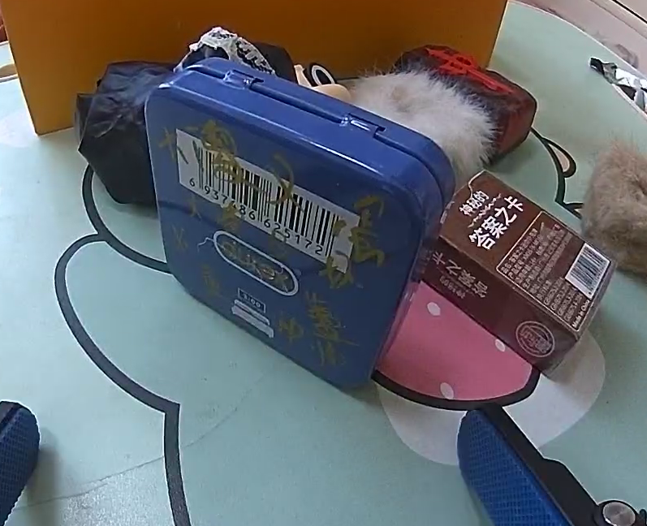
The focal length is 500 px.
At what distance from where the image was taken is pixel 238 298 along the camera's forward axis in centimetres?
12.4

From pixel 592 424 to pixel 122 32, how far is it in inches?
8.07

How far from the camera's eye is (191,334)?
0.131 meters

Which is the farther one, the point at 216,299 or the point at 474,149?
the point at 474,149

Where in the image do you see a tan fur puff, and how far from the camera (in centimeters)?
(642, 209), 15.8 centimeters

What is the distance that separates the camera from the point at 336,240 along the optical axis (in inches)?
3.67

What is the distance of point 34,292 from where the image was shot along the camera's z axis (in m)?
0.132

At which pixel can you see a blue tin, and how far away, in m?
(297, 217), 0.094 m

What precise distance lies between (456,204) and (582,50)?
284 mm

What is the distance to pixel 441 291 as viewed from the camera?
0.148 meters

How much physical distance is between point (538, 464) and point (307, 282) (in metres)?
0.061

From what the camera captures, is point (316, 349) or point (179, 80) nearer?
point (179, 80)

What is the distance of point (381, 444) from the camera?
118 mm

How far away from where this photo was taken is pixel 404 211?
0.266ft

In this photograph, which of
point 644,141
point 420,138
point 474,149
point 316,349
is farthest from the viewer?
point 644,141

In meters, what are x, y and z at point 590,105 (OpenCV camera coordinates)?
(0.163, -0.092, 0.260)

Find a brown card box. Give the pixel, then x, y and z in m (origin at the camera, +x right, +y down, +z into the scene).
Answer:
[516, 274], at (0.053, 0.003, 0.130)

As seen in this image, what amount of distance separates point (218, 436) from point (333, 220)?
61mm

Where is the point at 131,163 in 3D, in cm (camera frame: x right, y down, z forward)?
(-5.9, -3.1, 14.6)

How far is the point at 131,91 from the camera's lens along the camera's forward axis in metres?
0.145
